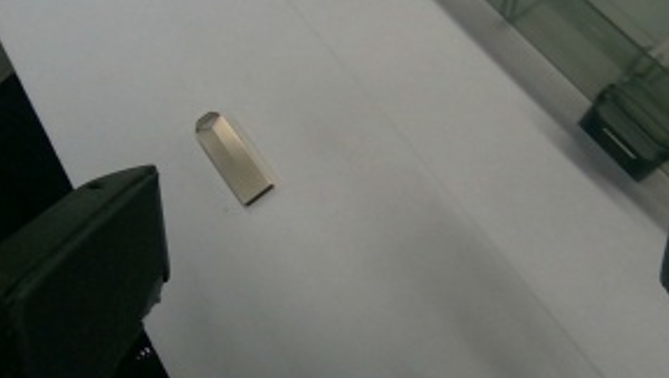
Q: In this image, which is closer: pixel (581, 232) or pixel (404, 57)? Answer in a sentence.
A: When pixel (581, 232) and pixel (404, 57) are compared by distance to the camera, the closer is pixel (581, 232).
Q: How far into the scene is pixel (92, 103), counting from the camera? Answer in a sentence.
A: Pixel (92, 103) sits 204 millimetres from the camera.
Q: distance camera pixel (343, 66)
Answer in a sentence.
A: Relative to the camera, pixel (343, 66) sits at a depth of 188 millimetres.
